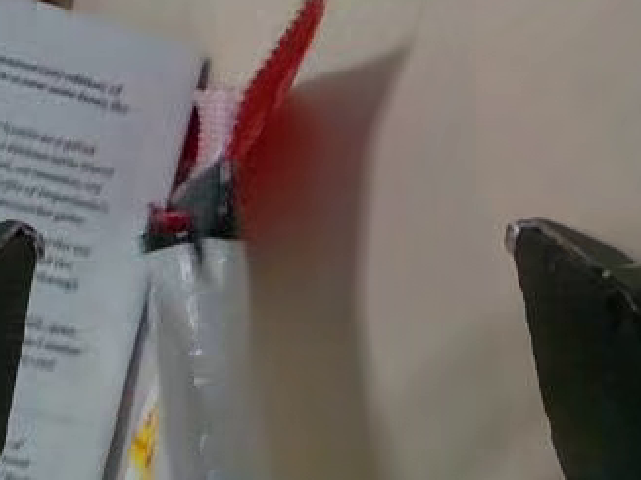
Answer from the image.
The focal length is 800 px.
<question>What distance separates the spot at pixel (83, 232) from the camera in metres?</question>
<answer>0.209 m</answer>
<question>What distance separates the spot at pixel (408, 279) from the camera in metres?</question>
<answer>0.155 m</answer>
<question>What distance separates the spot at pixel (126, 124) from the camera in metres?</question>
<answer>0.211 m</answer>
<question>What distance separates the spot at pixel (367, 120) from the camera in metres?</question>
<answer>0.172 m</answer>
